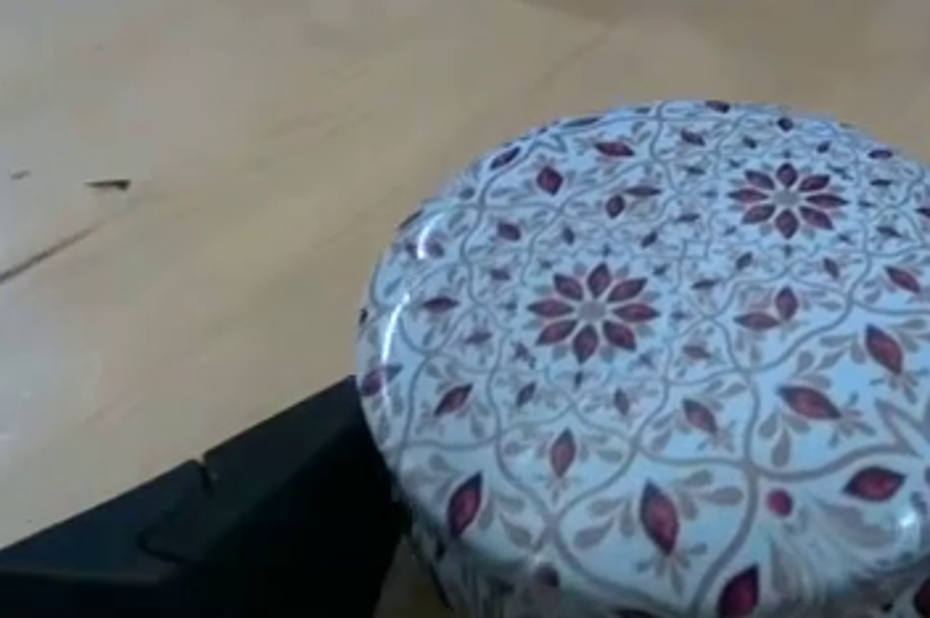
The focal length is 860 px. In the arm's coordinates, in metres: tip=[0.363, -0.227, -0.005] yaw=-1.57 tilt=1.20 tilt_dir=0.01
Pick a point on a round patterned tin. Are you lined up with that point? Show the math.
Round patterned tin: pixel (701, 384)
Spot straight below the gripper: (668, 395)
Offset right in the picture ≈ 0.000 m
Offset up in the picture ≈ -0.021 m
Picture right, in the arm's axes = (cos(yaw), sin(yaw)) = (cos(-1.57), sin(-1.57)) = (0.001, -1.000)
Picture up, in the arm's axes = (-sin(yaw), cos(yaw)) = (1.000, 0.001)
Move = offset right × picture right + offset up × picture up = 0.000 × (0.001, -1.000) + (-0.021) × (1.000, 0.001) = (-0.021, 0.000) m
Target = tip + move = (0.363, -0.227) + (-0.021, 0.000) = (0.342, -0.227) m
Length of the move = √((-0.021)² + 0.000²) = 0.021 m
Lined up (within 0.02 m)? 0.021 ≥ 0.02, so no
